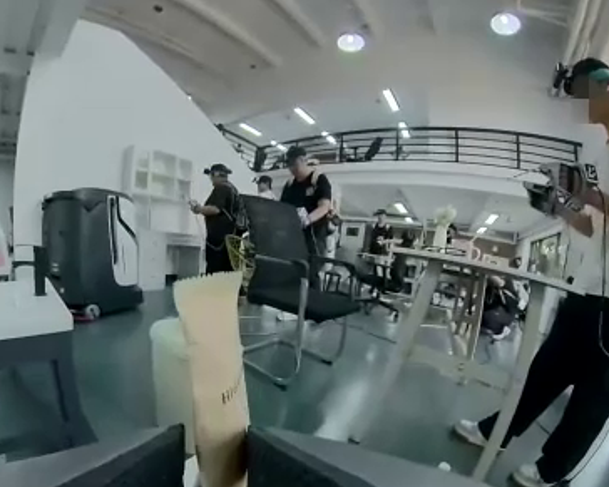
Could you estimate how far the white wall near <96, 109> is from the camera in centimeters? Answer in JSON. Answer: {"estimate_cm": 225}
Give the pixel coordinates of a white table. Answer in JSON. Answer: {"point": [2, 323]}
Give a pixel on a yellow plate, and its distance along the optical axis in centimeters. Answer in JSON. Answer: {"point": null, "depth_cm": null}
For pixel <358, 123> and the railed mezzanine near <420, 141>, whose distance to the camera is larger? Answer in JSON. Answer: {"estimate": "pixel <358, 123>"}
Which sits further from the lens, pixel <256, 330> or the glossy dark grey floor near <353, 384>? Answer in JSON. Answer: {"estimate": "pixel <256, 330>"}
